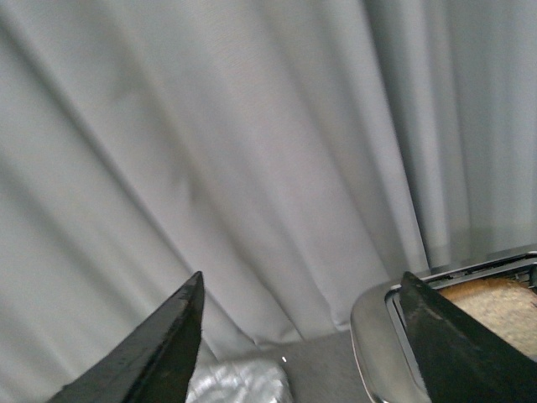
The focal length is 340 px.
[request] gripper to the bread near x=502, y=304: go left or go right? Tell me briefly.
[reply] From what I can see, right.
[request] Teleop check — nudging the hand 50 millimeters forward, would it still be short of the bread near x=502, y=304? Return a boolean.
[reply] true
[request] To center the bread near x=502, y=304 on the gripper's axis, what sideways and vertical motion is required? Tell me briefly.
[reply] Move the gripper 181 millimeters right and 135 millimeters down.
